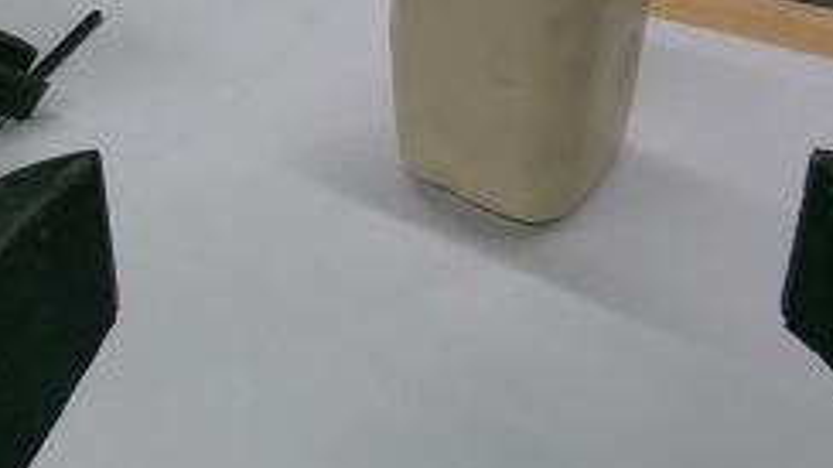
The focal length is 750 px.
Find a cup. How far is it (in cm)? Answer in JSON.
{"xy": [520, 66], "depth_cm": 24.3}
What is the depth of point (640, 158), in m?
0.322
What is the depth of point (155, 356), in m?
0.256
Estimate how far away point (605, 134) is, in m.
0.291
